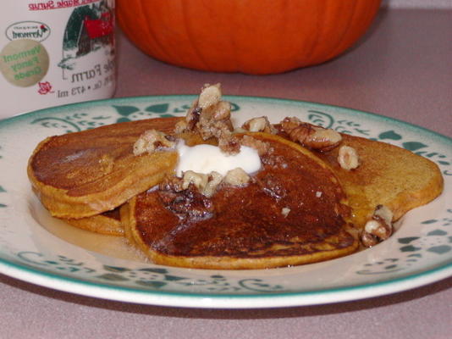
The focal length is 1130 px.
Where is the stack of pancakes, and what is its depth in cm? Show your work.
Location: (238, 213)
Edge pixels: (35, 189), (431, 199)
Size in the image = √((431 - 35)² + (199 - 189)²) = 396 px
True size ≈ 19.7 cm
Depth = focal length × true size / size in the image = 1130 × 19.7 / 396 = 56.2 cm
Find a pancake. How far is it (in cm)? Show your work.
Location: (248, 218)
Edge pixels: (126, 235), (344, 204)
Size in the image = √((344 - 126)² + (235 - 204)²) = 220 px
True size ≈ 10.6 cm
Depth = focal length × true size / size in the image = 1130 × 10.6 / 220 = 54.4 cm
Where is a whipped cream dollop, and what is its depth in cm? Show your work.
Location: (215, 159)
Edge pixels: (179, 158), (260, 161)
Size in the image = √((260 - 179)² + (161 - 158)²) = 81 px
True size ≈ 4.0 cm
Depth = focal length × true size / size in the image = 1130 × 4.0 / 81 = 55.8 cm
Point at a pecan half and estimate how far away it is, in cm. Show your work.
Location: (311, 134)
Edge pixels: (280, 124), (338, 144)
Size in the image = √((338 - 280)² + (144 - 124)²) = 61 px
True size ≈ 3.3 cm
Depth = focal length × true size / size in the image = 1130 × 3.3 / 61 = 61.1 cm
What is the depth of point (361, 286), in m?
0.470
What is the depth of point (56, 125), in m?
0.668
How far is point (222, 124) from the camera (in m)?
0.594
